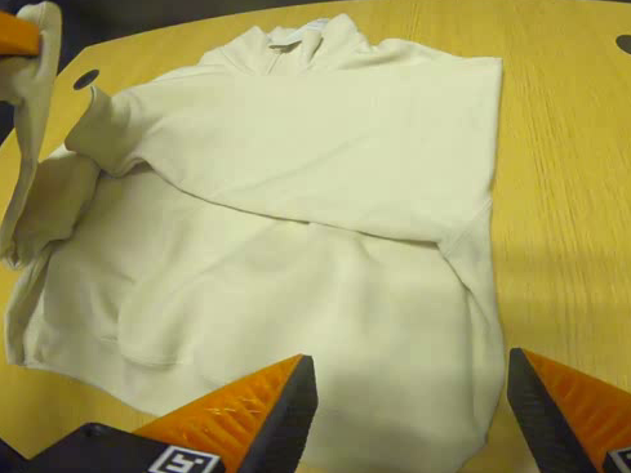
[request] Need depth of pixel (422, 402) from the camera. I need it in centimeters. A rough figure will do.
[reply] 22 centimeters.
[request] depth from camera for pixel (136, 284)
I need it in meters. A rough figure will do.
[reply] 0.32 meters.
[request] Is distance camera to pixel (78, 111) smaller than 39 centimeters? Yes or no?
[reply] No.
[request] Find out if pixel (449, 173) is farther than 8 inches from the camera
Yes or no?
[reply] Yes.
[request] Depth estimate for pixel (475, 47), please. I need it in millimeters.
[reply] 404 millimeters.
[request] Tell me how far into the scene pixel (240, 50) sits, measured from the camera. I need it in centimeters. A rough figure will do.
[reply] 49 centimeters.
